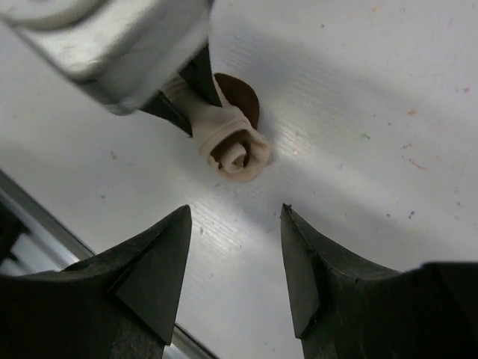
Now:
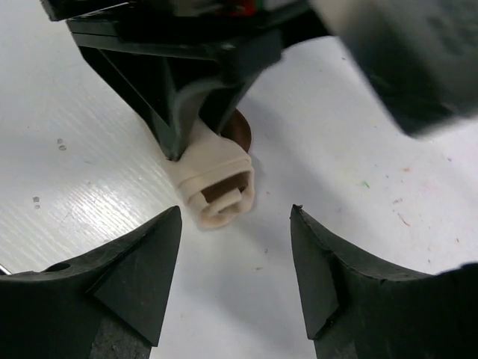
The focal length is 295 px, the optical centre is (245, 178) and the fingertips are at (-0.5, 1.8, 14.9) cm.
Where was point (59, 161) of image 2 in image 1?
[114, 167]
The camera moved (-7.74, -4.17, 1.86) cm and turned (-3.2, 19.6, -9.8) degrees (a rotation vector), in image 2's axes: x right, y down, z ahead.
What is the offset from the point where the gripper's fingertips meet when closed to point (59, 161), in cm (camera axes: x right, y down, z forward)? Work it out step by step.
Match in image 1: (114, 167)
Lens distortion: small
Corrected for the turn = (114, 167) rotated by (3.2, -19.6, 9.8) degrees = (-29, 107)
Parallax in x = -29 − 59 = -88 px
Pixels from centre = -29 − 245 = -274 px
Depth = (focal length × move right − pixels from centre × move ahead) / parallax = (295 × (-7.74) − (-274) × 1.86) / (-88) = (-2283.3 − (-509.64)) / (-88) = -1773.66 / (-88) = 20.2 cm
Right of the camera = (x − centre x) × depth / focal length = (59 − 245) × 20.2 / 295 = -12.7 cm
Down from the camera = (y − centre y) × depth / focal length = (161 − 178) × 20.2 / 295 = -1.2 cm
From the fingertips = (right, down, depth) − fingertips = (-12.7, -1.2, 20.2) − (-0.5, 1.8, 14.9) = (-12.2, -3.0, 5.3) cm
Between the fingers? no
